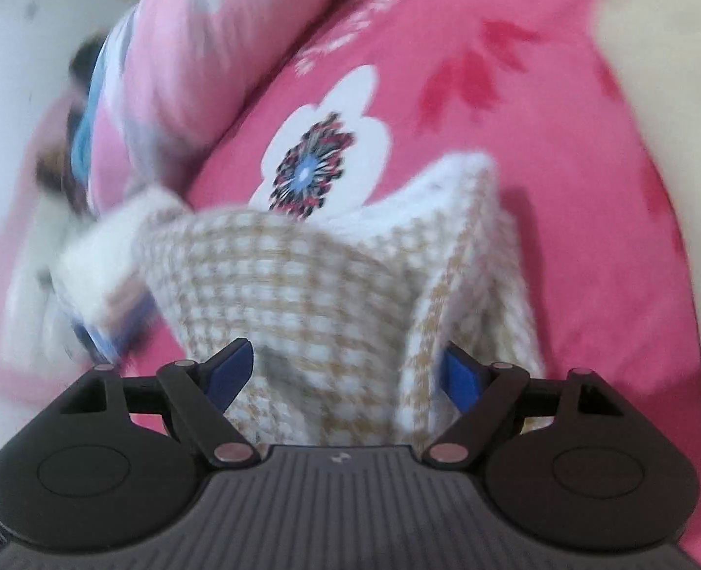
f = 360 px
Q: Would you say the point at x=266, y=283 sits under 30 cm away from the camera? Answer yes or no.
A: Yes.
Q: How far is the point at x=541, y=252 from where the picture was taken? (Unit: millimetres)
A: 183
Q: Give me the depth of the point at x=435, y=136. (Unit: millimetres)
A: 269
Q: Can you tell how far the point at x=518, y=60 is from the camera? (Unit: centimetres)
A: 22.6
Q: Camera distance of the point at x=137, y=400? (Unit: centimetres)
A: 7.6
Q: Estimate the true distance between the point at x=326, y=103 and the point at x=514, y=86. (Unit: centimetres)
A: 23.6
